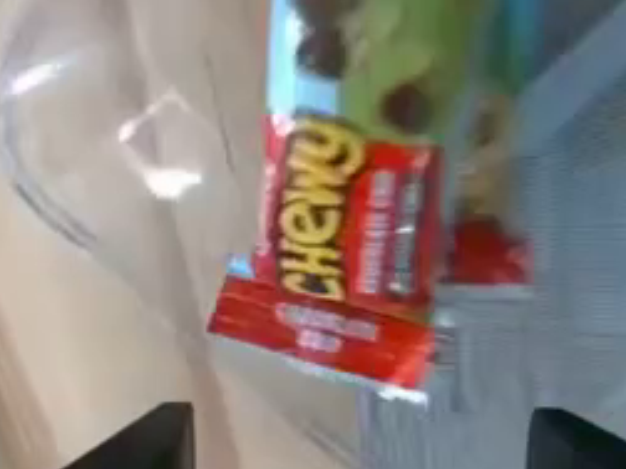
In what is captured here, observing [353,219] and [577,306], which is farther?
[577,306]

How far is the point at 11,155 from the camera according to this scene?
0.184 m

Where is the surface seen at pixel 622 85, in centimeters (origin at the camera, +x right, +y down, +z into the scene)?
(5.1, -2.5, 13.7)

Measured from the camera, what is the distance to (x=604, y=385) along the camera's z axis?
0.532ft

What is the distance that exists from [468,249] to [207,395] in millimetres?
87

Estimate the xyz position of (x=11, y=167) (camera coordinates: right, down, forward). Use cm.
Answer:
(-6.9, -1.5, 18.6)

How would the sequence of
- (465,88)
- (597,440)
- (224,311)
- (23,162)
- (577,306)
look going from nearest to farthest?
(597,440) < (465,88) < (224,311) < (577,306) < (23,162)

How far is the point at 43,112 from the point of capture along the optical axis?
176mm

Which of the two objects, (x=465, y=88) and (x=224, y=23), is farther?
(x=224, y=23)

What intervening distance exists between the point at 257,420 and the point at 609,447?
0.391 feet

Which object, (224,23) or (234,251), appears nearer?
(224,23)

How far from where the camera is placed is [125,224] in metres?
0.183

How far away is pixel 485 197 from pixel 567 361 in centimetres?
4.7

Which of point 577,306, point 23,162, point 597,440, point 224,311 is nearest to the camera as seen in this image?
point 597,440

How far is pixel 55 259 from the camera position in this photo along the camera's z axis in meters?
0.194

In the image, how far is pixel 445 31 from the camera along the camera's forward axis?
0.355ft

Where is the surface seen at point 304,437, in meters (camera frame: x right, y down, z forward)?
(-0.002, 0.050, 0.194)

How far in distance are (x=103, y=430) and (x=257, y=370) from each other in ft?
0.181

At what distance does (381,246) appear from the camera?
0.121 metres

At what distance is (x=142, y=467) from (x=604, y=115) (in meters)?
0.099

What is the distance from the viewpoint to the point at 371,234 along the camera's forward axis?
12.1cm

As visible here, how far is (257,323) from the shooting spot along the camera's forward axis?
135 mm

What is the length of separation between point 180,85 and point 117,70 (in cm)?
1.4
